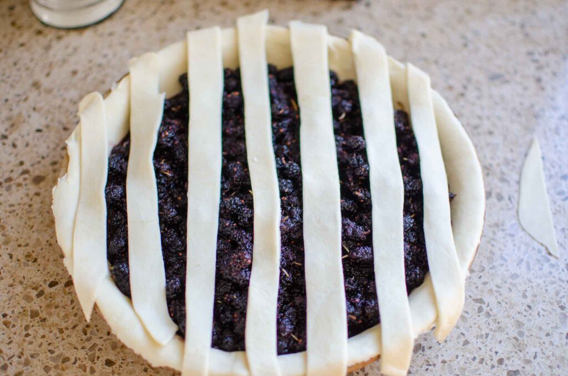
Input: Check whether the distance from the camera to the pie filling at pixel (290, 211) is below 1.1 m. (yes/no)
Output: Yes
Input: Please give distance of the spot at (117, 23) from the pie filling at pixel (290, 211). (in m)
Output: 0.240
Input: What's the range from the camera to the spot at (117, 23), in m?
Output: 0.622
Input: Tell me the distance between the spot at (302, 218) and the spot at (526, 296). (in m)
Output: 0.158
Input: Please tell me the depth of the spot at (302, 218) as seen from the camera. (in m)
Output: 0.472
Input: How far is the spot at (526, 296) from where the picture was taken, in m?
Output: 0.518
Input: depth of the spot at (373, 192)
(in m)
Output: 0.477
